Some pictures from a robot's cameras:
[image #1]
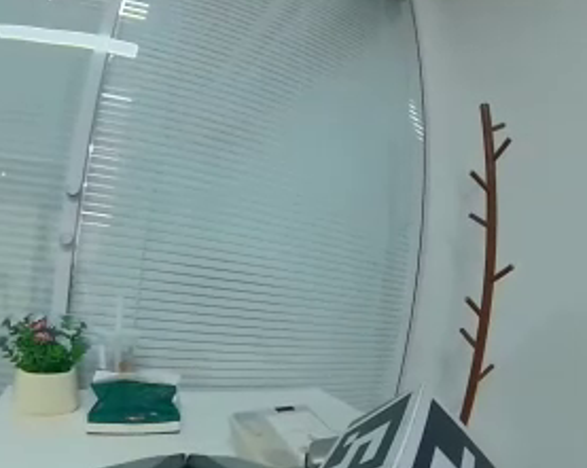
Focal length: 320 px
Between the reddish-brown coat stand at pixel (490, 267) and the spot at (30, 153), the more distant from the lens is the reddish-brown coat stand at pixel (490, 267).
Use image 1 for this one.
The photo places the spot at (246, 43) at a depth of 862 mm.
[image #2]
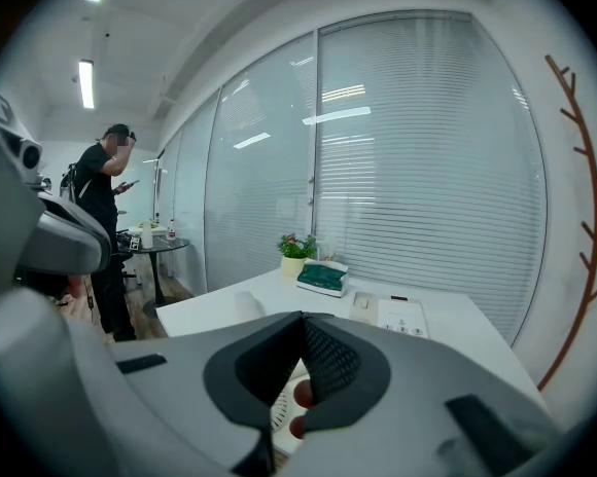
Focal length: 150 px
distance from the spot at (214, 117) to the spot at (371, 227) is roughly 1685 mm
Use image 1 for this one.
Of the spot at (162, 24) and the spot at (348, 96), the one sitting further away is the spot at (348, 96).
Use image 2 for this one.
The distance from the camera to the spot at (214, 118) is 1162 mm.
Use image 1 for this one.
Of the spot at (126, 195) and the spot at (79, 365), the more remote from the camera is the spot at (126, 195).
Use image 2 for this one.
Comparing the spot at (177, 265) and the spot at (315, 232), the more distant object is the spot at (177, 265).
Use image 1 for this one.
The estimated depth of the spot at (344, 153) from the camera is 1013 mm.
